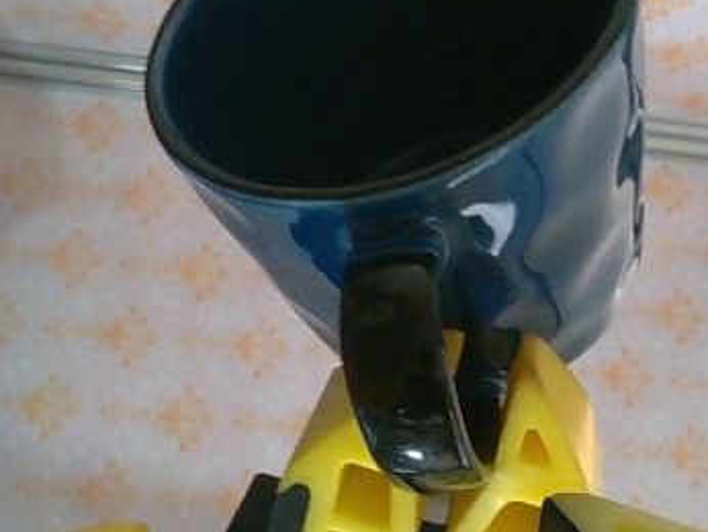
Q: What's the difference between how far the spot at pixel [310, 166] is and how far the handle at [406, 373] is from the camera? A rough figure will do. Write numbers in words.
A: Eight centimetres
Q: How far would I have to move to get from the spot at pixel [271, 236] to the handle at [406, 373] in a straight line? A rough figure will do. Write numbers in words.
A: Three centimetres
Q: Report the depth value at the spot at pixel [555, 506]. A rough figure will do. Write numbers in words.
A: Nine centimetres
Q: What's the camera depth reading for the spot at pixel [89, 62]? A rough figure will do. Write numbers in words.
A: Eighty-one centimetres
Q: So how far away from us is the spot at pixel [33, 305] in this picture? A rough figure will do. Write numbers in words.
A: Seventy-five centimetres
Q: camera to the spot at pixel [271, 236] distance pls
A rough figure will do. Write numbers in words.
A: Thirteen centimetres
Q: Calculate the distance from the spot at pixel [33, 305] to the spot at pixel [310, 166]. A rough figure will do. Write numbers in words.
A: Sixty-three centimetres
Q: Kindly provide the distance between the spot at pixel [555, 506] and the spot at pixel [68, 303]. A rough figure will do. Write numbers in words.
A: Seventy-three centimetres
